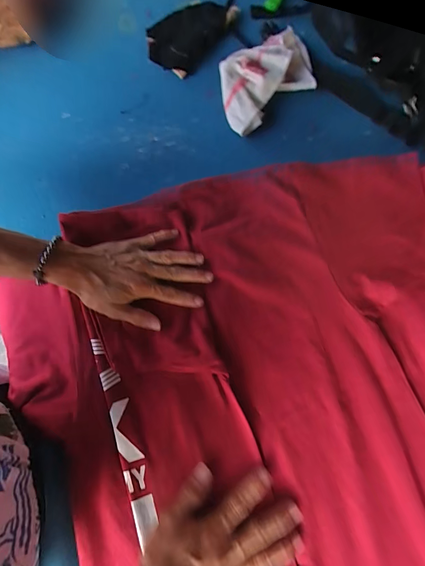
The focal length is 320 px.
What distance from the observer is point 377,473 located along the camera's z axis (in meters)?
0.36

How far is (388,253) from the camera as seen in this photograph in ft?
1.39

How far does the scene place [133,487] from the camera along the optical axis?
0.35 meters

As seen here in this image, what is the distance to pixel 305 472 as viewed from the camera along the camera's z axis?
35.5cm

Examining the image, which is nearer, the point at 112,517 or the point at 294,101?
the point at 112,517

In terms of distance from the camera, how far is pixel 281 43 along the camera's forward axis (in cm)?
52.7

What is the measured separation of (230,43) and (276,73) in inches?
5.77

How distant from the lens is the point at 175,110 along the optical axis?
50.5 centimetres

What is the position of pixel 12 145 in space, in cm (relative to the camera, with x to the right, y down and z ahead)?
(-43.8, -30.1, 69.6)

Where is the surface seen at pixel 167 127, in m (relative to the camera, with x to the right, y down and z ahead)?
(-0.072, -0.245, 0.502)

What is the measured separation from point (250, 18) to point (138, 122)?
0.33m

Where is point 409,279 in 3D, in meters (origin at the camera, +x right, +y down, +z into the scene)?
(0.257, -0.005, 0.415)

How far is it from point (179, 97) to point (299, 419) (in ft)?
1.66

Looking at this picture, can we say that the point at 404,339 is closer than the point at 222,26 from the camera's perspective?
Yes

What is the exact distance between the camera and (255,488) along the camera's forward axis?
348 millimetres

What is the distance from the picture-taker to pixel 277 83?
0.51 meters

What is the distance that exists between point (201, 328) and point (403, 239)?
0.974 ft

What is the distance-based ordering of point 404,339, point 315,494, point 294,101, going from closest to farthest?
point 315,494
point 404,339
point 294,101

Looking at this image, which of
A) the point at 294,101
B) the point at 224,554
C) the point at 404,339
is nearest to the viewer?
the point at 224,554

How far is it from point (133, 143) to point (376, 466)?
539 mm

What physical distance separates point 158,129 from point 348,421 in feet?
1.59

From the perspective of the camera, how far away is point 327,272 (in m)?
0.42
